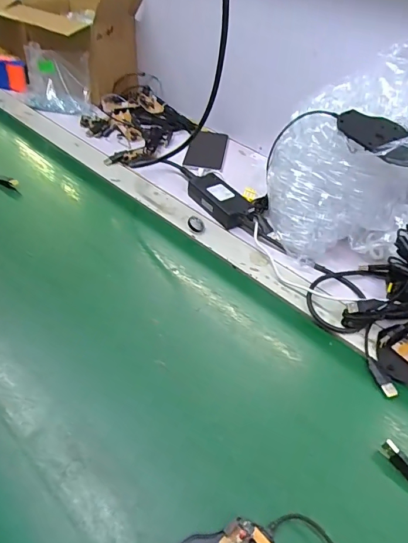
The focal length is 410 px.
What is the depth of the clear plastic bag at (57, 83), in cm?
87.1
